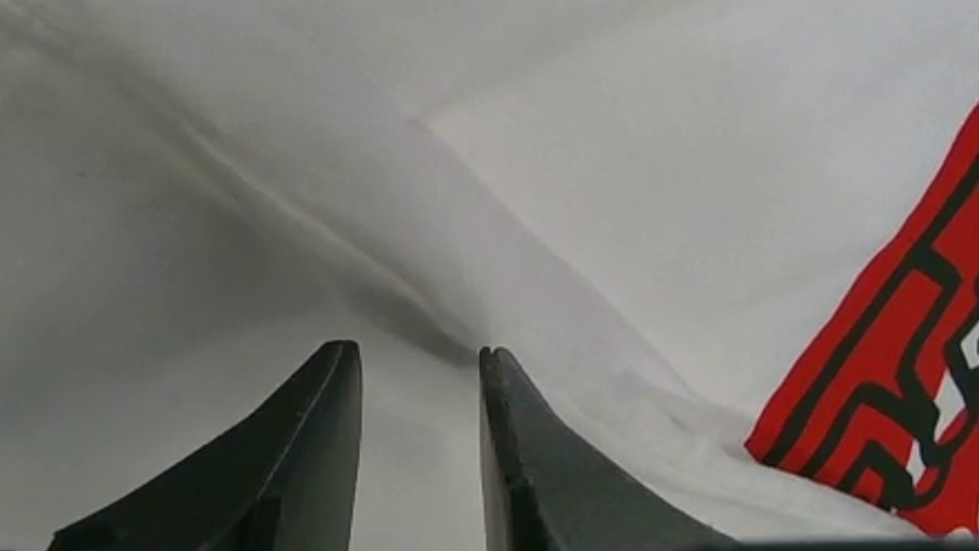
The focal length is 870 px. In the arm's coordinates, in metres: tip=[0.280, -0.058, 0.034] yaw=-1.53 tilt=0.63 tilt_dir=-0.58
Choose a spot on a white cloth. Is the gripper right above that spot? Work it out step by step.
White cloth: pixel (256, 23)
Going straight down, the gripper lands at: (371, 305)
Gap right in the picture: about -0.019 m
Gap up in the picture: about 0.055 m
Picture right, in the arm's axes = (cos(yaw), sin(yaw)) = (cos(-1.53), sin(-1.53)) = (0.041, -0.999)
Picture up, in the arm's axes = (-sin(yaw), cos(yaw)) = (0.999, 0.041)
Move = gap right * picture right + gap up * picture up = -0.019 * (0.041, -0.999) + 0.055 * (0.999, 0.041) = (0.054, 0.021) m
New position = tip + move = (0.280, -0.058) + (0.054, 0.021) = (0.334, -0.037) m
Length of the move = sqrt(0.054^2 + 0.021^2) = 0.058 m
Lined up (within 0.02 m)? 0.058 >= 0.02, so no
